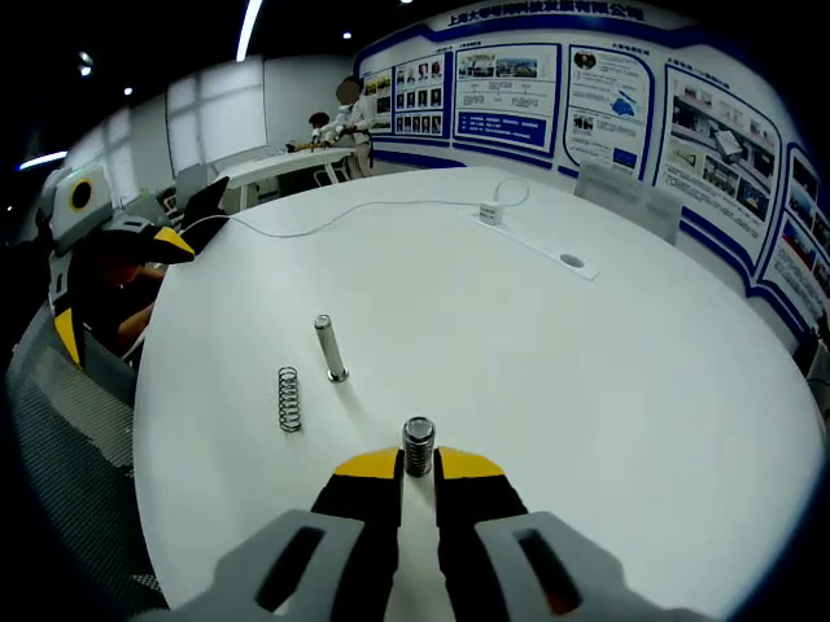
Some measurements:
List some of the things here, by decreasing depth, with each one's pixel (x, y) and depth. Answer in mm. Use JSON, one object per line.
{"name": "white table", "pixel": [241, 175], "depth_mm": 1414}
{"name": "white power adapter", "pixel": [490, 213], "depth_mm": 443}
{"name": "black laptop", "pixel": [197, 233], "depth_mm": 395}
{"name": "metal pin", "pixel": [337, 372], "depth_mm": 198}
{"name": "metal spring", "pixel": [288, 391], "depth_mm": 188}

